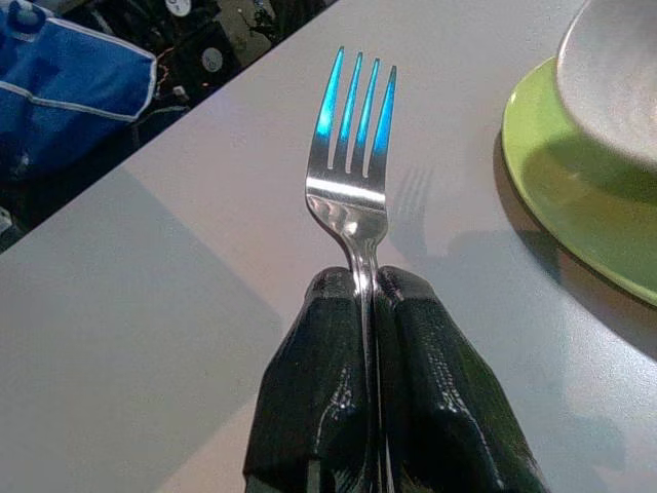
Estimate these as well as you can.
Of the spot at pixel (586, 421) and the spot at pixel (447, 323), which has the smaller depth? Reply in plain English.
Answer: The spot at pixel (447, 323).
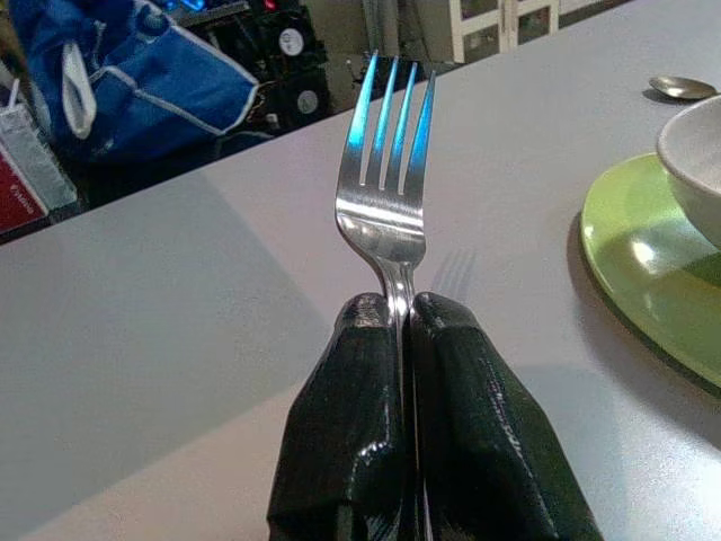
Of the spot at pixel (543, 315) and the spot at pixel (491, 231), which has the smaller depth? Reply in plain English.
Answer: The spot at pixel (543, 315).
